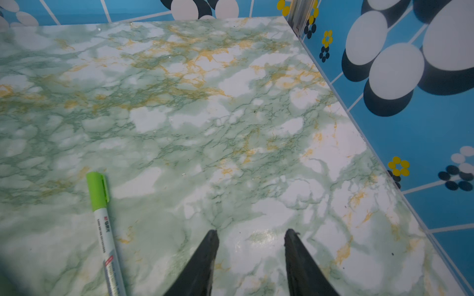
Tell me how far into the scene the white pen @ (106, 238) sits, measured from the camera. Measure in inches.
6.1 in.

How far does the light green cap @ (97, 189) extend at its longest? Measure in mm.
39 mm.

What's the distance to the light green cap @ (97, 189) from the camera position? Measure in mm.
173 mm.

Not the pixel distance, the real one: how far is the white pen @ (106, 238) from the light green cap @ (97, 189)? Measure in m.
0.049 m.

